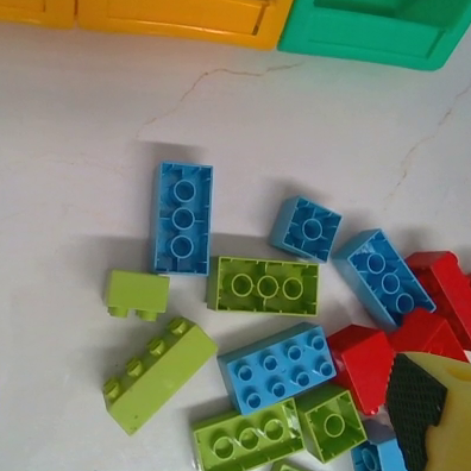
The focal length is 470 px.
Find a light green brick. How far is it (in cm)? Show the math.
Position in the image: (177, 352)
Edges: (112, 415), (200, 329)
Span in the image = √((200 − 112)² + (415 − 329)²) = 123 px
Physical span ≈ 6.3 cm
Distance from the camera = focal length × physical span ÷ span in the image = 470 × 6.3 ÷ 123 = 24.1 cm
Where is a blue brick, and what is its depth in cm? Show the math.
Position in the image: (270, 370)
Edges: (227, 387), (327, 347)
Span in the image = √((327 − 227)² + (387 − 347)²) = 108 px
Physical span ≈ 6.4 cm
Distance from the camera = focal length × physical span ÷ span in the image = 470 × 6.4 ÷ 108 = 27.9 cm
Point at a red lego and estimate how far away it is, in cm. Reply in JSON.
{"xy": [437, 271], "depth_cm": 29.2}
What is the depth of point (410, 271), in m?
0.295
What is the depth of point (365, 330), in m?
0.287
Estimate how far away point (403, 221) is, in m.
0.326
